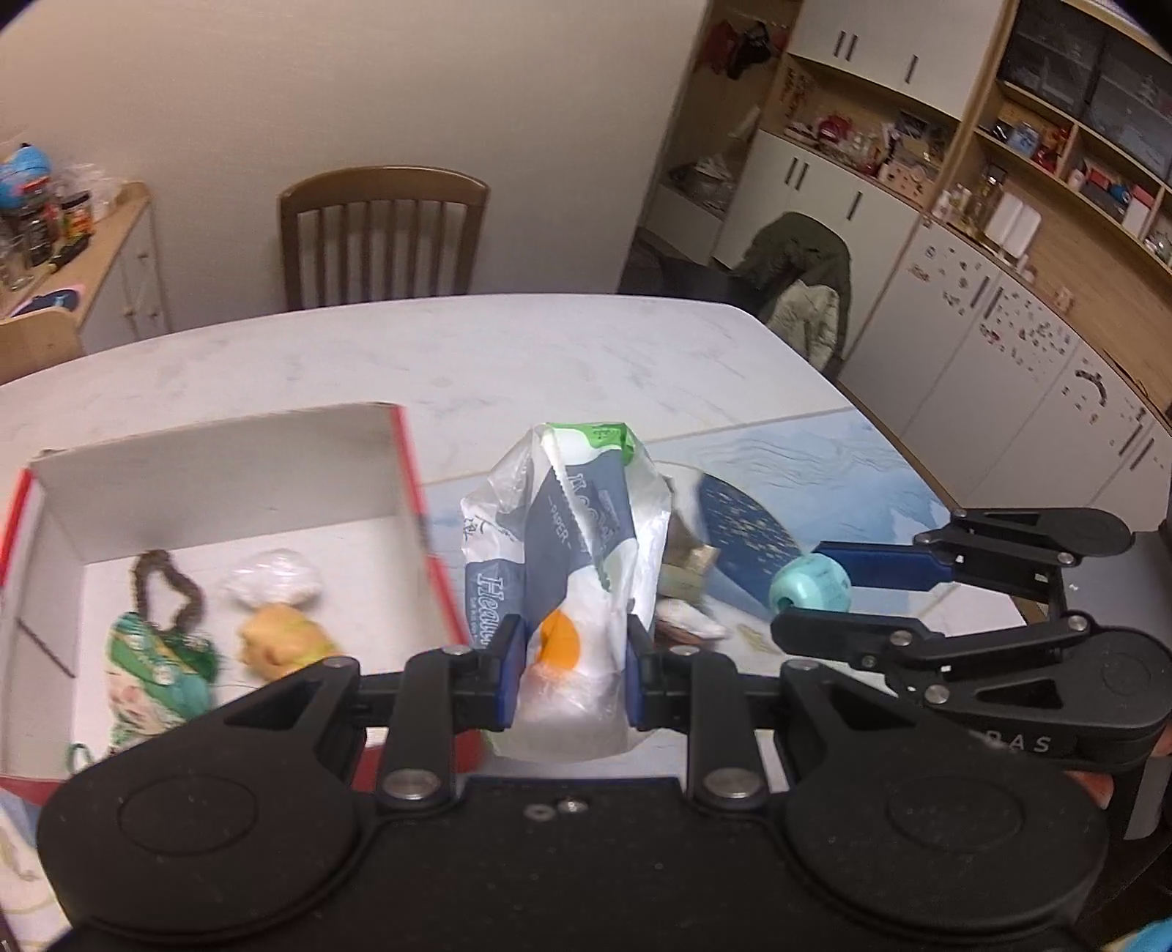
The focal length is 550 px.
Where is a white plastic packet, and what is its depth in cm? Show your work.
Pixel: (568, 523)
Endpoints: (565, 424), (569, 760)
Size in the image = sqrt((569 - 565)**2 + (760 - 424)**2) = 336 px
Physical size ~ 9.9 cm
Distance from the camera = focal length * physical size / size in the image = 550 * 9.9 / 336 = 16.2 cm
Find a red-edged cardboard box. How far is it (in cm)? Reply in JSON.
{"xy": [323, 484], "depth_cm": 34.3}
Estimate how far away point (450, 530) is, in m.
0.401
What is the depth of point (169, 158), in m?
0.689
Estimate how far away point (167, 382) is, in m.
0.429
